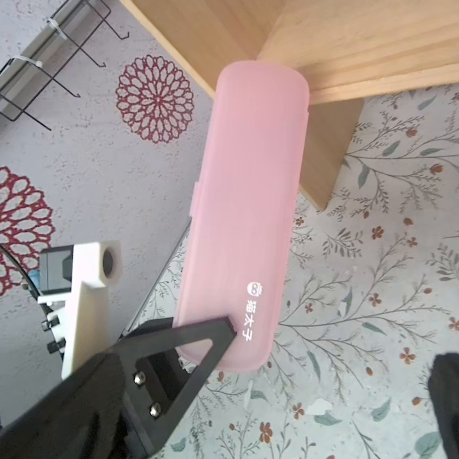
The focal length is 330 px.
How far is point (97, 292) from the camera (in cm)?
26.0
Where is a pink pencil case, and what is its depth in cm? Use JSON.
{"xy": [245, 188], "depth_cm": 26.2}
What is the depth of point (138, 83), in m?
0.688
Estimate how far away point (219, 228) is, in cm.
26.0
